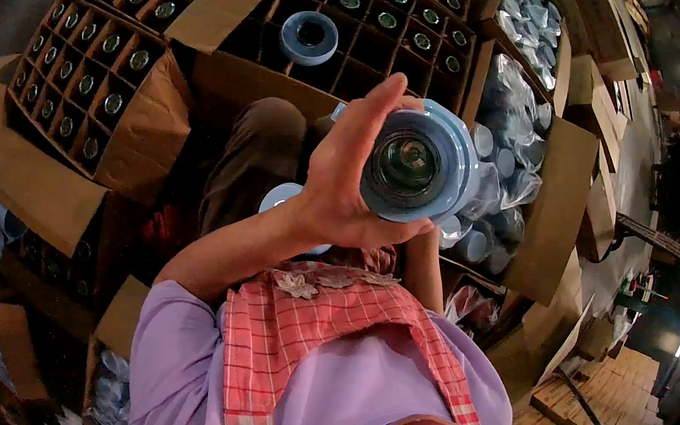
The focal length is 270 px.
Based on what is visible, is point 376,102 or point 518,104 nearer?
point 376,102

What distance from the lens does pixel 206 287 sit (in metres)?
0.237

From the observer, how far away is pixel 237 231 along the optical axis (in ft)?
0.792

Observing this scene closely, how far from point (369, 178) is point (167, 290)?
22.6 cm

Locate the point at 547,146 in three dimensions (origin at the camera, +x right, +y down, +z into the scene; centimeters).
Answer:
(75.0, -22.0, 73.1)

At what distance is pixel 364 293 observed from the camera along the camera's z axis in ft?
0.889

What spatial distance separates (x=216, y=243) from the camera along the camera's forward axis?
0.240 metres

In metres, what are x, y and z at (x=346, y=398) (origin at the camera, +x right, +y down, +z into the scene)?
(0.007, 0.143, 0.171)

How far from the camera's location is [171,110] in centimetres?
49.9

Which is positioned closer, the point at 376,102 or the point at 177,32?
the point at 376,102

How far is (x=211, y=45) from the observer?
407 millimetres

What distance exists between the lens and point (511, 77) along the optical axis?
0.620 metres

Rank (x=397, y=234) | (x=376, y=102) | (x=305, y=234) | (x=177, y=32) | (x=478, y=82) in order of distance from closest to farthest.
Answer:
1. (x=376, y=102)
2. (x=397, y=234)
3. (x=305, y=234)
4. (x=177, y=32)
5. (x=478, y=82)

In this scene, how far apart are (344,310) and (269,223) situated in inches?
4.27

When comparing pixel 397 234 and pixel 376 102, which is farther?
pixel 397 234

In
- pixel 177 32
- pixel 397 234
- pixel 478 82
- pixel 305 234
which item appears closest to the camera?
pixel 397 234

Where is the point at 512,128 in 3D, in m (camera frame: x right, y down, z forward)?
(0.519, -0.239, 0.654)

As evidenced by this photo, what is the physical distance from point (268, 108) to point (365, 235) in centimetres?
23.5

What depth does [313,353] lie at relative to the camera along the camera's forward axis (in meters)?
0.195

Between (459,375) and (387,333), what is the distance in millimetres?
91

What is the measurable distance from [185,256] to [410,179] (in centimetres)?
23.6

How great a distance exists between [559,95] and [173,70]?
4.197 ft

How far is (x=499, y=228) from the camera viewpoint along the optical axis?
0.737m
